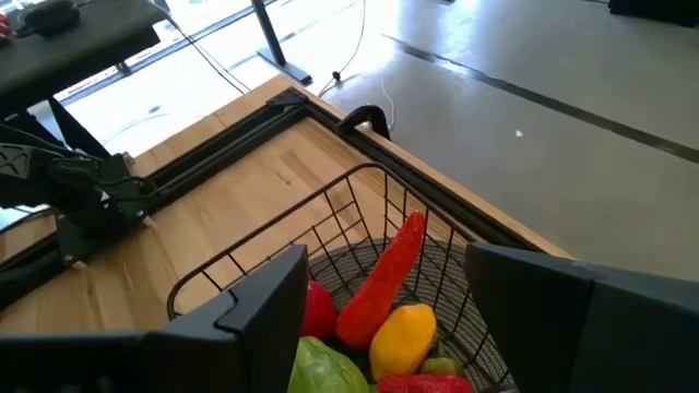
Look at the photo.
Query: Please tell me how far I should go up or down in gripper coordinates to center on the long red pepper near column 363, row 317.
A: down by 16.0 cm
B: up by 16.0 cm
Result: A
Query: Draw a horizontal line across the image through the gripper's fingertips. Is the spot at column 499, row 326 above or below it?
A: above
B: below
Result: B
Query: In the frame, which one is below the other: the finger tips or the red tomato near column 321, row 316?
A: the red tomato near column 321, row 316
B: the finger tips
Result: A
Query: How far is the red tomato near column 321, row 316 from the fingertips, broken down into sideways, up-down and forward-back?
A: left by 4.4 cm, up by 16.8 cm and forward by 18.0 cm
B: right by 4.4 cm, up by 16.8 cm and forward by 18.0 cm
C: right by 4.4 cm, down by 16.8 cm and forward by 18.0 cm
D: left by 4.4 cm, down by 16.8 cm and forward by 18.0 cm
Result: D
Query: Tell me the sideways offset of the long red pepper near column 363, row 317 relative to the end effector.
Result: Left by 0.5 cm.
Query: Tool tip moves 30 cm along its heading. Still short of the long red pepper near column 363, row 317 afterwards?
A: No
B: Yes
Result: A
